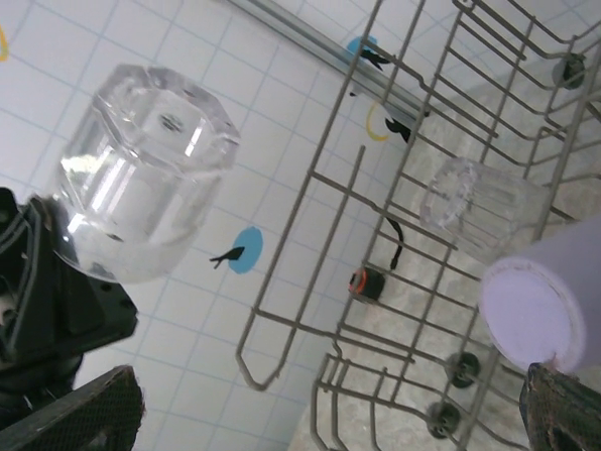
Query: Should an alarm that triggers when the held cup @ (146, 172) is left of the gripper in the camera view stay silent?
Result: No.
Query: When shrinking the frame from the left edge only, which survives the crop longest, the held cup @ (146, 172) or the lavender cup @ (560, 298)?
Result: The lavender cup.
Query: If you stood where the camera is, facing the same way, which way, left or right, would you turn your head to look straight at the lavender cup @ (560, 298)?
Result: Right.
